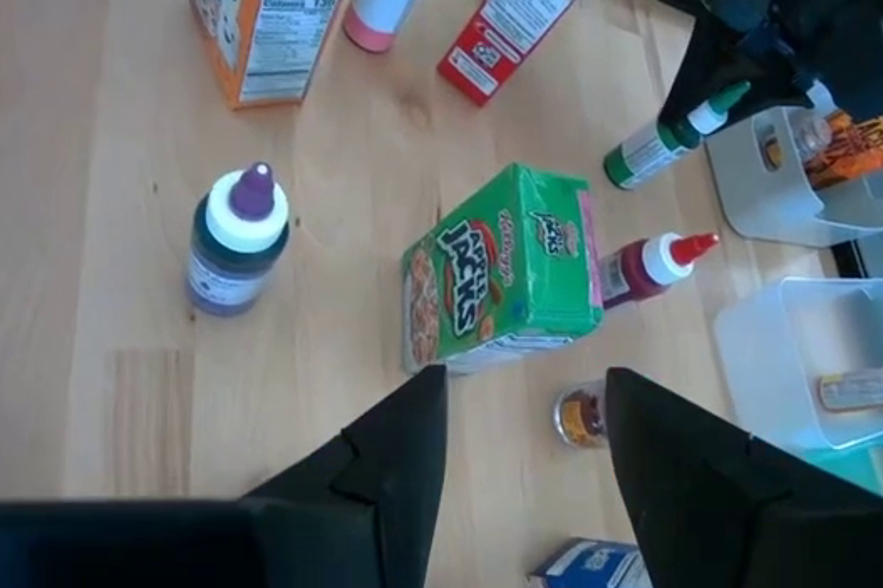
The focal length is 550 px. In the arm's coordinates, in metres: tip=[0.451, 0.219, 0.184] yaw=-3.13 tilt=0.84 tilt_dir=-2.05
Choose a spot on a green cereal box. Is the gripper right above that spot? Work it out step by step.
Green cereal box: pixel (501, 278)
Spot straight below the gripper: (322, 457)
Error right in the image ≈ 0.047 m
Error up in the image ≈ 0.068 m
Image right, in the arm's axes = (cos(yaw), sin(yaw)) = (cos(-3.13), sin(-3.13)) = (-1.000, -0.012)
Image up, in the arm's axes = (-sin(yaw), cos(yaw)) = (0.012, -1.000)
Move = error right × image right + error up × image up = 0.047 × (-1.000, -0.012) + 0.068 × (0.012, -1.000) = (-0.046, -0.069) m
Goal = tip + move = (0.451, 0.219) + (-0.046, -0.069) = (0.405, 0.150) m
Length of the move = √((-0.046)² + (-0.069)²) = 0.083 m
Lined up (within 0.02 m)? 0.083 ≥ 0.02, so no
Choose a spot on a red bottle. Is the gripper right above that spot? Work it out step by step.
Red bottle: pixel (649, 265)
Spot straight below the gripper: (322, 457)
Error right in the image ≈ 0.154 m
Error up in the image ≈ 0.105 m
Image right, in the arm's axes = (cos(yaw), sin(yaw)) = (cos(-3.13), sin(-3.13)) = (-1.000, -0.012)
Image up, in the arm's axes = (-sin(yaw), cos(yaw)) = (0.012, -1.000)
Move = error right × image right + error up × image up = 0.154 × (-1.000, -0.012) + 0.105 × (0.012, -1.000) = (-0.153, -0.107) m
Goal = tip + move = (0.451, 0.219) + (-0.153, -0.107) = (0.298, 0.112) m
Length of the move = √((-0.153)² + (-0.107)²) = 0.187 m
Lined up (within 0.02 m)? 0.187 ≥ 0.02, so no
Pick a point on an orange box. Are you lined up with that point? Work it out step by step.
Orange box: pixel (267, 34)
Spot straight below the gripper: (322, 457)
Error right in the image ≈ -0.060 m
Error up in the image ≈ 0.185 m
Image right, in the arm's axes = (cos(yaw), sin(yaw)) = (cos(-3.13), sin(-3.13)) = (-1.000, -0.012)
Image up, in the arm's axes = (-sin(yaw), cos(yaw)) = (0.012, -1.000)
Move = error right × image right + error up × image up = -0.060 × (-1.000, -0.012) + 0.185 × (0.012, -1.000) = (0.062, -0.184) m
Goal = tip + move = (0.451, 0.219) + (0.062, -0.184) = (0.513, 0.035) m
Length of the move = √(0.062² + (-0.184)²) = 0.194 m
Lined up (within 0.02 m)? 0.194 ≥ 0.02, so no
